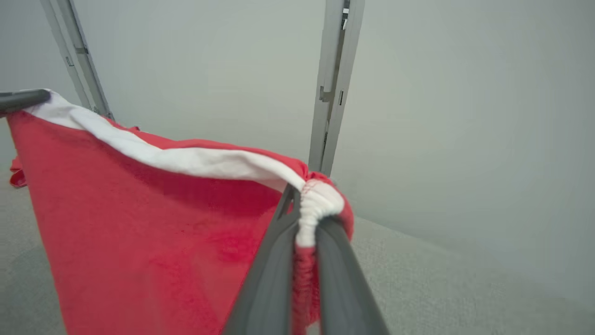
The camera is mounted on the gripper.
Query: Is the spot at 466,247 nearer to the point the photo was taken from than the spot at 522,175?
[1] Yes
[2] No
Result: [2] No
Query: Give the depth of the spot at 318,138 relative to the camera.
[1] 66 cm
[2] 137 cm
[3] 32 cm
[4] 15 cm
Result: [1] 66 cm
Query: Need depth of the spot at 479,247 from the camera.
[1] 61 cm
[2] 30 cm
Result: [1] 61 cm
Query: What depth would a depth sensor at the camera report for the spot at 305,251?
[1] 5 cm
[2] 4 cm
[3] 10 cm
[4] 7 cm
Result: [4] 7 cm
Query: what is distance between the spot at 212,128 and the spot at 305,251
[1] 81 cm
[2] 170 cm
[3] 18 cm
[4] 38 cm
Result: [1] 81 cm
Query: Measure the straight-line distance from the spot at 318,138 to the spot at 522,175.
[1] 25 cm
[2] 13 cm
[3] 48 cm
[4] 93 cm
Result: [3] 48 cm
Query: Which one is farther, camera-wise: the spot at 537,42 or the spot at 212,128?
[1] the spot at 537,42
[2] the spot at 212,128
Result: [2] the spot at 212,128
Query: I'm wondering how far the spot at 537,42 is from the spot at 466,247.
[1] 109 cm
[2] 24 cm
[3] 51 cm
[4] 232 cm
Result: [3] 51 cm
